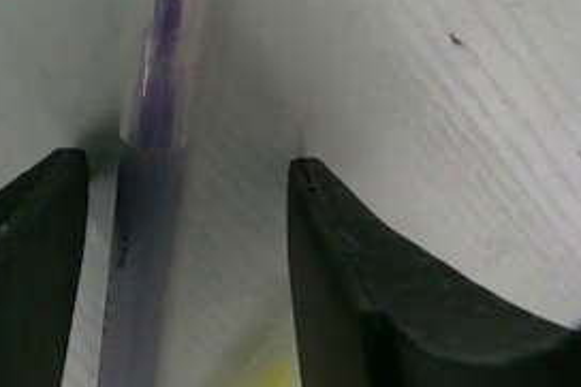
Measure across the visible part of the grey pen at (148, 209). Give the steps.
Actual span ≈ 1.1 cm
Edge pixels: (117, 206), (178, 213)
Span in the image = √((178 − 117)² + (213 − 206)²) = 61 px
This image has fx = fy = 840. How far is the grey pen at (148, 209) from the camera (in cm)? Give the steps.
Distance = focal length × actual span ÷ span in the image = 840 × 1.1 ÷ 61 = 15.1 cm
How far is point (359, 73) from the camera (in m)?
0.145
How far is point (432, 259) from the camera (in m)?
0.096
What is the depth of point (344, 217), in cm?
10.9
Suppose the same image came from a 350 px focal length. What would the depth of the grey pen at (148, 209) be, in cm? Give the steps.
Distance = focal length × actual span ÷ span in the image = 350 × 1.1 ÷ 61 = 6.3 cm
